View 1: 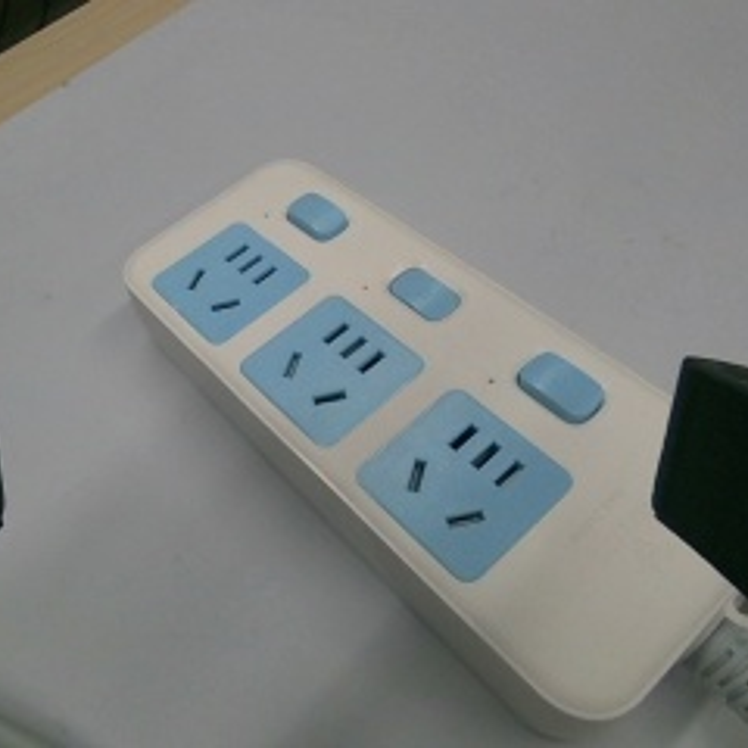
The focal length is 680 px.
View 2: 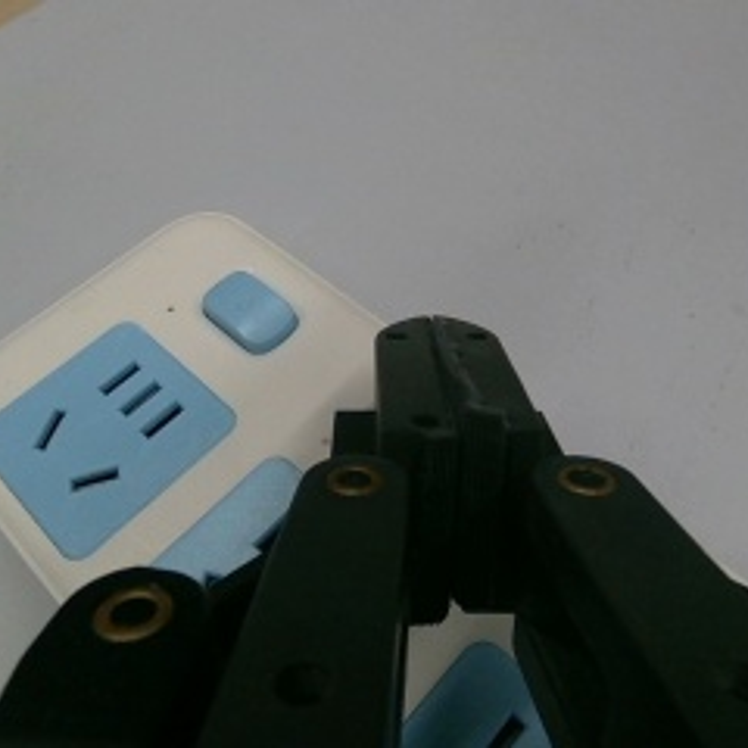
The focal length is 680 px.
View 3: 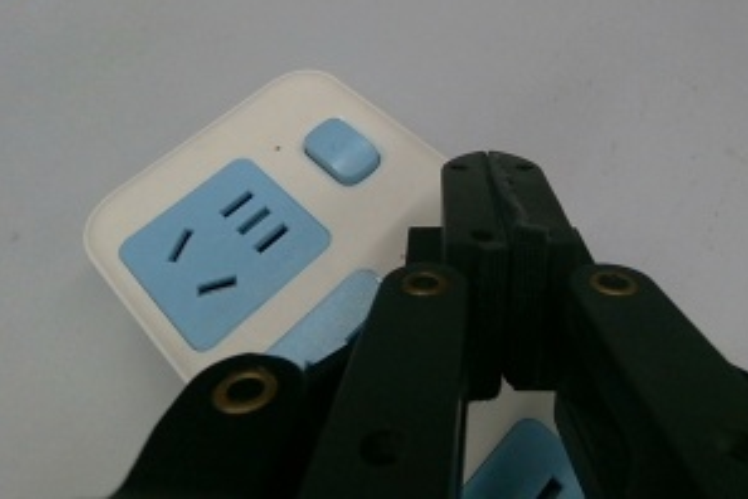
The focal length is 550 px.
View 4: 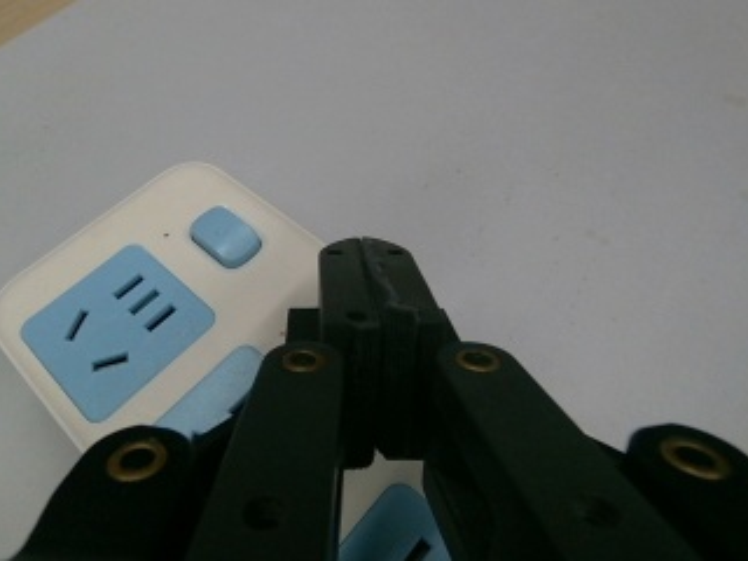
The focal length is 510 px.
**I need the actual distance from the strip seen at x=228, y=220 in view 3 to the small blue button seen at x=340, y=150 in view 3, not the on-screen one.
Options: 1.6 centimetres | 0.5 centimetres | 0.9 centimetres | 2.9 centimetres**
2.9 centimetres

